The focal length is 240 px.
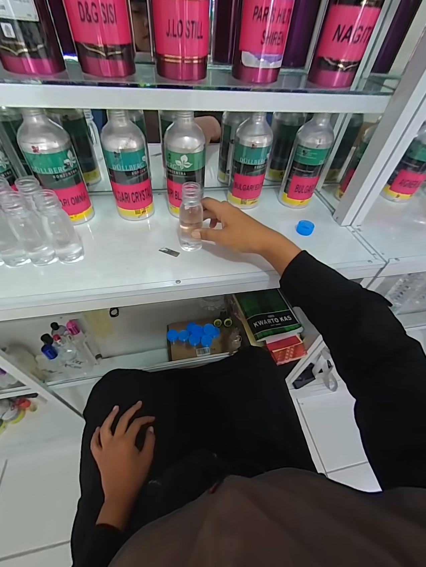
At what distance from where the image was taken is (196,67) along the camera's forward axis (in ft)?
1.120

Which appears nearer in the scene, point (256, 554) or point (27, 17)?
point (256, 554)

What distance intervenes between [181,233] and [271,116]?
355mm

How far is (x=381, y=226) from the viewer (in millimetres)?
751

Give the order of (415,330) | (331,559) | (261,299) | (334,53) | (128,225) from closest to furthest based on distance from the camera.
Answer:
(331,559), (334,53), (128,225), (261,299), (415,330)

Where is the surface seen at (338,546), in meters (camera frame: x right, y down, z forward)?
(0.093, 0.196, 0.182)

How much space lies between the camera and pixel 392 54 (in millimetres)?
484

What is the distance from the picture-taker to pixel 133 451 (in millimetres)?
448

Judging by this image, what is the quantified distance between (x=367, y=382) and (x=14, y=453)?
1.212m

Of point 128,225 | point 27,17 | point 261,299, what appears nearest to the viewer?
point 27,17

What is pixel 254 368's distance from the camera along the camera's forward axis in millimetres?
632

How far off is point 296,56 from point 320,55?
14.9 centimetres

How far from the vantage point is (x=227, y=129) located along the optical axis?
525 mm

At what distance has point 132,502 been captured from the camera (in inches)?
15.88

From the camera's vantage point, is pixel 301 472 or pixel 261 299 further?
pixel 261 299

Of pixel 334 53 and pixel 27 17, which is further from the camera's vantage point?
pixel 334 53

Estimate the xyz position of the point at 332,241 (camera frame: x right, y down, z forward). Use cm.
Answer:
(27.8, -9.7, 57.0)

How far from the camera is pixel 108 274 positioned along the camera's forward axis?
1.284 ft

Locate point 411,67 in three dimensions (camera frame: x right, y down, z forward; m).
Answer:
(0.282, -0.306, 0.347)

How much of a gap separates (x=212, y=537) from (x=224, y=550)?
16 millimetres

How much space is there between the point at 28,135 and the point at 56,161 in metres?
0.046

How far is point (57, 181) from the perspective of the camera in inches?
16.00

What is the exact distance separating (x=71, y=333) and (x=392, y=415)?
0.685 metres
